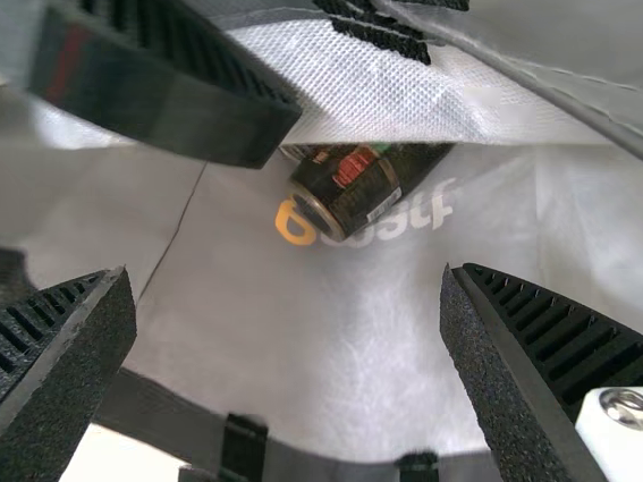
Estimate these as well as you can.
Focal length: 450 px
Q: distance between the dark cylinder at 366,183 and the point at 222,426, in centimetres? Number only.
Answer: 17
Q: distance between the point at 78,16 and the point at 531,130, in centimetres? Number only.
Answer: 11
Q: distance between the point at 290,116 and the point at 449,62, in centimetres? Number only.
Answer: 4
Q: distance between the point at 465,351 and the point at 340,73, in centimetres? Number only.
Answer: 8
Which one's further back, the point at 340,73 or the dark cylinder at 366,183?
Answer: dark cylinder at 366,183
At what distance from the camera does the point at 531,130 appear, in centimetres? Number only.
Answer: 11
